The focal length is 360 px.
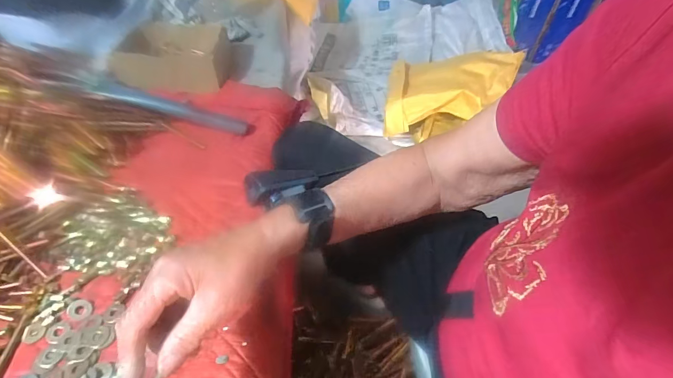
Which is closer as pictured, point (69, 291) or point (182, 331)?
point (182, 331)

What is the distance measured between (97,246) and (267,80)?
1.479ft

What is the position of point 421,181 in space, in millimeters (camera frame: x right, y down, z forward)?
(84, -8, 353)

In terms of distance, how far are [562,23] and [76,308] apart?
1.866 metres

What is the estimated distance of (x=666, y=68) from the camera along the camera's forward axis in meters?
0.186

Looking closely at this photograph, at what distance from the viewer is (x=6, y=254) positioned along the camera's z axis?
398 mm

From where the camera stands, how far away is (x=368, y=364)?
639 millimetres

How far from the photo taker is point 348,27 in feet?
5.395

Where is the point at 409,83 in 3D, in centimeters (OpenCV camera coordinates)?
(25.7, -36.9, 124.7)

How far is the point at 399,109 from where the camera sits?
1185 millimetres

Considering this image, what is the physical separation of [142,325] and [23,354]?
0.224m

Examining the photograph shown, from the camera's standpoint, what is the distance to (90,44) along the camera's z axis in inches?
29.83

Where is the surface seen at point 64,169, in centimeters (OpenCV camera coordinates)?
(-37.6, -2.7, 49.2)

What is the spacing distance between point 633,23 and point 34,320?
557 millimetres

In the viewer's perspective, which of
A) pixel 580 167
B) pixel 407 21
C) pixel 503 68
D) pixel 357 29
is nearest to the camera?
pixel 580 167

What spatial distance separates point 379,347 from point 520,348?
1.544 feet

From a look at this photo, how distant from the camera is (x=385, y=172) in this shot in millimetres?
351

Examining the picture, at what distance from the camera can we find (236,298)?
26.4 cm

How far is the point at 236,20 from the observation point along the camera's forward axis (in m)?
0.817

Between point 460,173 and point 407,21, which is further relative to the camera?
point 407,21

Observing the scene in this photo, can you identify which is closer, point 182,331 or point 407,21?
point 182,331

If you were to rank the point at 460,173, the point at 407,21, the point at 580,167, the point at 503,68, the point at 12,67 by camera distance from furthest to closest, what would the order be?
1. the point at 407,21
2. the point at 503,68
3. the point at 12,67
4. the point at 460,173
5. the point at 580,167

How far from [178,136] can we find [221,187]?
151mm
